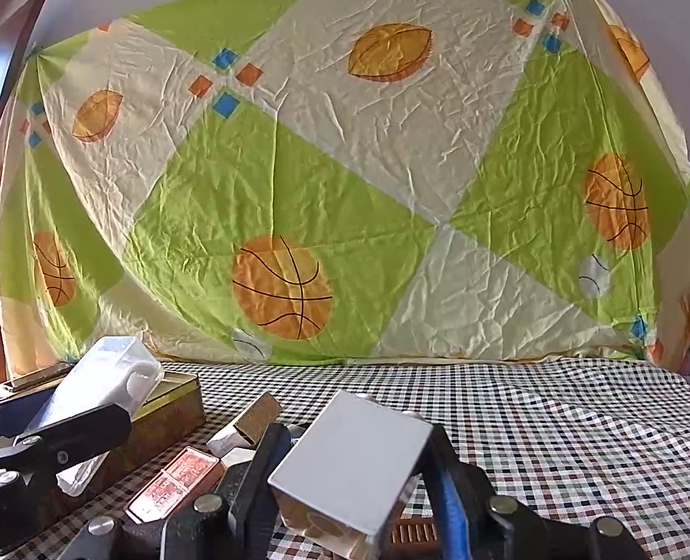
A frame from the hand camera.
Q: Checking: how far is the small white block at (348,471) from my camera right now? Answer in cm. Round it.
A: Looks like 8 centimetres.
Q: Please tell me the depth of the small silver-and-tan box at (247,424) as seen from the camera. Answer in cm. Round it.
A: About 28 centimetres.
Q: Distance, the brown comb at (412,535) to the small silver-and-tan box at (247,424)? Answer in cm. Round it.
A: About 17 centimetres apart.
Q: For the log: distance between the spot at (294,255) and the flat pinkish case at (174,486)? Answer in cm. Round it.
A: They're about 38 centimetres apart.
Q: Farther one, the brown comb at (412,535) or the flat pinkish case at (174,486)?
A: The flat pinkish case, by depth.
